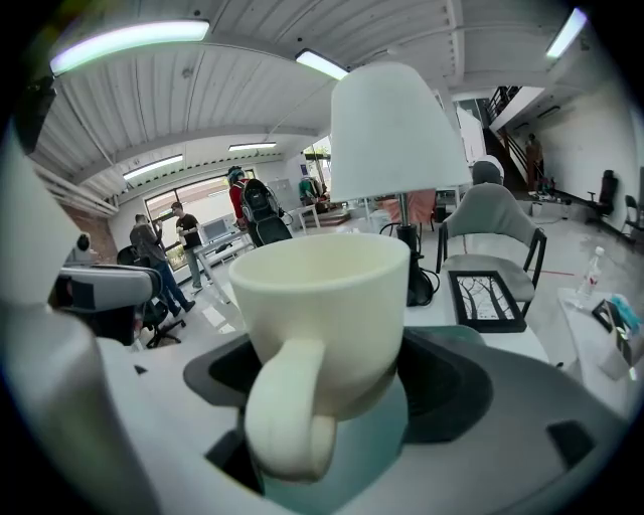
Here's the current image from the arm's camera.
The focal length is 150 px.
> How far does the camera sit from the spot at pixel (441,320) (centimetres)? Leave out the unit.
18.9
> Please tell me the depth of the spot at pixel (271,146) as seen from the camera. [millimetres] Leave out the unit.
3055
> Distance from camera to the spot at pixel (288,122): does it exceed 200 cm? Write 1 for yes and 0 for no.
1
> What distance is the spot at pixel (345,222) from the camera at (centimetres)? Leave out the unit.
416.0
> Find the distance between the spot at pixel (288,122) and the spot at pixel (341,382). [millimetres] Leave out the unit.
4167
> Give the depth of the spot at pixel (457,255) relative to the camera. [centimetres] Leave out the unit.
68.7
